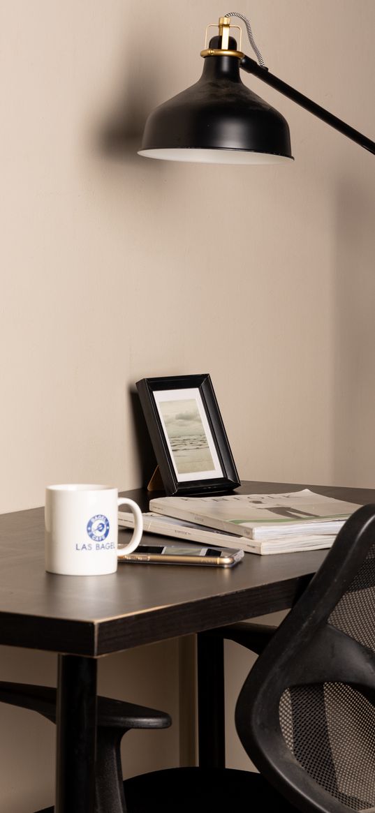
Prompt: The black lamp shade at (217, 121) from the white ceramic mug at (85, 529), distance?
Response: The segment joining the black lamp shade at (217, 121) and the white ceramic mug at (85, 529) has a length of 70 cm.

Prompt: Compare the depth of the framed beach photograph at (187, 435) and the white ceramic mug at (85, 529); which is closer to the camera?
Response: Of the framed beach photograph at (187, 435) and the white ceramic mug at (85, 529), the camera is closer to the white ceramic mug.

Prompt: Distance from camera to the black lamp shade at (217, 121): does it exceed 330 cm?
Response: no

